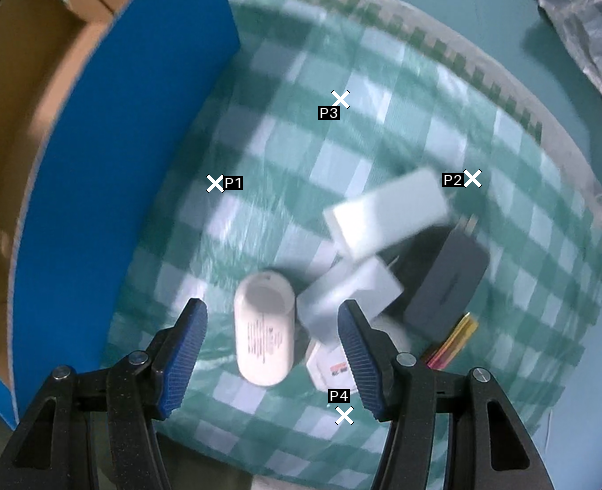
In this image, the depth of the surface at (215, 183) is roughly 0.17 m.
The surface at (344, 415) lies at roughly 0.19 m from the camera.
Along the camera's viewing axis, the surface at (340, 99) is 0.17 m out.
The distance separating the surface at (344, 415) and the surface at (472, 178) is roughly 0.20 m.
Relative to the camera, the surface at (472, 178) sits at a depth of 0.17 m.
